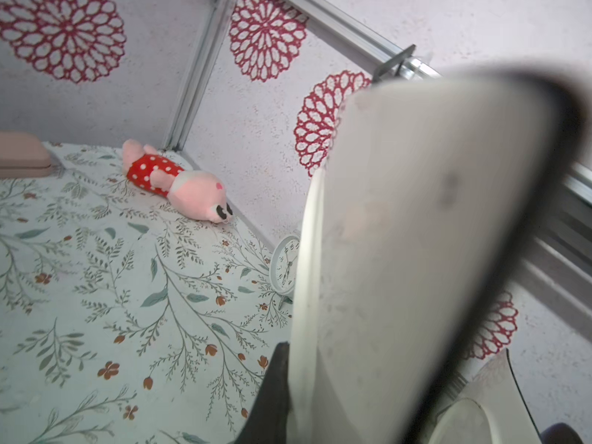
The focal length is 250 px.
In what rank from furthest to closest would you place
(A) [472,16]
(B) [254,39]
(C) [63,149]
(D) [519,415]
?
(B) [254,39]
(C) [63,149]
(A) [472,16]
(D) [519,415]

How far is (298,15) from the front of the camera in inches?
19.25

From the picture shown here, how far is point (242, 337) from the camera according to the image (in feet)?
1.21

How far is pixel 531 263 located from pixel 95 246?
0.64 metres

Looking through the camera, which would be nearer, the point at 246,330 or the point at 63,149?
the point at 246,330

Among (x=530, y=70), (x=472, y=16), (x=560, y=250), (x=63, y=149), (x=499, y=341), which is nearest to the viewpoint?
(x=560, y=250)

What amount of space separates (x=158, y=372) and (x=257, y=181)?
1.334ft

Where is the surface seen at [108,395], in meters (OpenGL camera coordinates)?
(-0.180, -0.157, -0.254)

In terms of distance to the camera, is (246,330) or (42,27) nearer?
(246,330)

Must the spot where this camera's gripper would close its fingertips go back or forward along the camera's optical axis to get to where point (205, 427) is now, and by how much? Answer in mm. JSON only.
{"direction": "forward", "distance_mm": 177}

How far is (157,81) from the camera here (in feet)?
1.94

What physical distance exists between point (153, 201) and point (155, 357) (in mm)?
277

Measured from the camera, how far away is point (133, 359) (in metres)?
0.28

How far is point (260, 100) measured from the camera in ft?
1.86

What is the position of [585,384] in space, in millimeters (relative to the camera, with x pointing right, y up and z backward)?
(441, -232, -360)

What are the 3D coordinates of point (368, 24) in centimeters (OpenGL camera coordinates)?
(12.9, 32.7, -42.3)

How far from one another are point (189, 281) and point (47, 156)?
0.27m

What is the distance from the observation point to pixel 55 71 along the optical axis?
18.01 inches

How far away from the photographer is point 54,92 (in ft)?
1.56

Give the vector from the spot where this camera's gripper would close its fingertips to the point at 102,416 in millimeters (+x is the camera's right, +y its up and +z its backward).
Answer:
(-181, -119, -146)

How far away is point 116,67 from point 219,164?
0.27 m

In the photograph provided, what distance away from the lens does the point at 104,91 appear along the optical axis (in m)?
0.53

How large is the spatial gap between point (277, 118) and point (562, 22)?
1.533ft

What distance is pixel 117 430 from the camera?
0.785 ft

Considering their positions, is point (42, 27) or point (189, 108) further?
point (189, 108)

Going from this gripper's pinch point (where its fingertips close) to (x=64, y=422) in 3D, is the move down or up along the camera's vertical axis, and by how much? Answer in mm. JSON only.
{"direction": "down", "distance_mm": 113}

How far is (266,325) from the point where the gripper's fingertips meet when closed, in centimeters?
33.5
